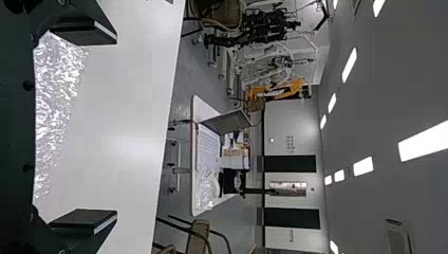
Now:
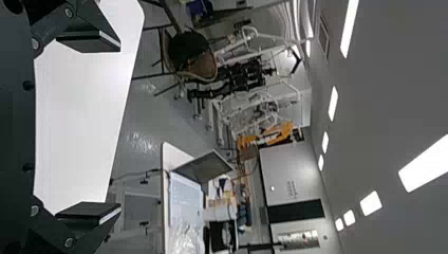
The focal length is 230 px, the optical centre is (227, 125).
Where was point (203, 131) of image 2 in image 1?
[216, 80]
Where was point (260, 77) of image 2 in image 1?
[282, 30]
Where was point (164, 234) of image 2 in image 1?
[190, 176]
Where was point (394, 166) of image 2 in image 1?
[396, 137]
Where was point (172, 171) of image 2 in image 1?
[200, 123]
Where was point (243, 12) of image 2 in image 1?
out of view
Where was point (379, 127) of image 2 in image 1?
[392, 97]
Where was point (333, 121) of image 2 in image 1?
[345, 83]
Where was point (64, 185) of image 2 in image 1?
[141, 138]
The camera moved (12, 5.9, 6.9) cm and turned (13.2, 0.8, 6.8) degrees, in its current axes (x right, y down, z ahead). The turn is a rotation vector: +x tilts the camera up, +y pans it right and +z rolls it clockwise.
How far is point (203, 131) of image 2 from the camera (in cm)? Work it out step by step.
Match in image 1: (216, 80)
Lens distortion: small
Without the rotation = (216, 80) rotated by (-13.2, -0.8, -6.8) degrees = (211, 135)
Disparity in x = 211 - 203 = 8 px, too small to triangulate
Depth: about 392.4 cm
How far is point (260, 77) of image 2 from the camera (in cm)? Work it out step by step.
Match in image 1: (282, 30)
Lens distortion: small
Without the rotation = (282, 30) rotated by (-13.2, -0.8, -6.8) degrees = (267, 83)
Disparity in x = 267 - 260 = 7 px, too small to triangulate
Depth: about 325.2 cm
